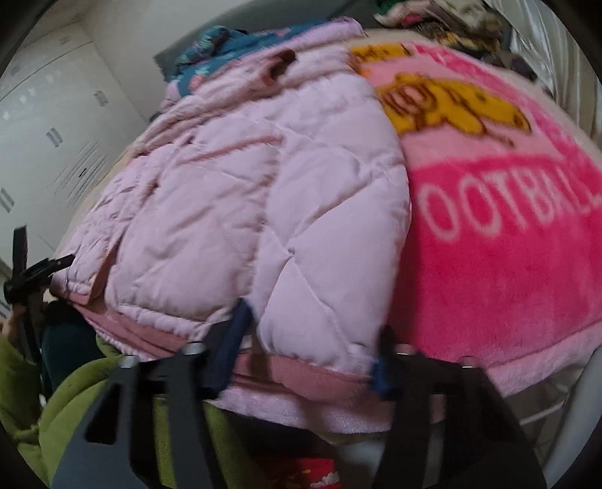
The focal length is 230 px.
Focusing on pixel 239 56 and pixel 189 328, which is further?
pixel 239 56

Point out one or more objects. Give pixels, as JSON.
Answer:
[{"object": "blanket", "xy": [507, 263]}]

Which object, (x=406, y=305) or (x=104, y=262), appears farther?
(x=104, y=262)

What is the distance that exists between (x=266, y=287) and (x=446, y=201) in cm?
13.1

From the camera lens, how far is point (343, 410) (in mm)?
90

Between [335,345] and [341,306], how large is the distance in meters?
0.017

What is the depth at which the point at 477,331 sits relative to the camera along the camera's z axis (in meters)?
0.087

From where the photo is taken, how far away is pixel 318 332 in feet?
0.306

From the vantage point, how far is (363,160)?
0.143 metres

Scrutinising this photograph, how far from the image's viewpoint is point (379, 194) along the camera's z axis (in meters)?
0.122

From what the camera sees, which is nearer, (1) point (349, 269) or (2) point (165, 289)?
(1) point (349, 269)

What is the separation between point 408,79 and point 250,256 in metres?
0.322

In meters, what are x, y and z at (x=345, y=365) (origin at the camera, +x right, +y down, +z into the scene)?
(0.019, 0.048, 0.083)

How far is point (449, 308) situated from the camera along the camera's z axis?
10.1 cm

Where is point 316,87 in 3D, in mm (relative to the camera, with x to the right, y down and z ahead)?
(22, -212, 251)

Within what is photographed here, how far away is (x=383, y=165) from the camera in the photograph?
138mm

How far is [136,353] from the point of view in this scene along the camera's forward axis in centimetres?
13.9

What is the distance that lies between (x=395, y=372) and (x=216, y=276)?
0.107 meters
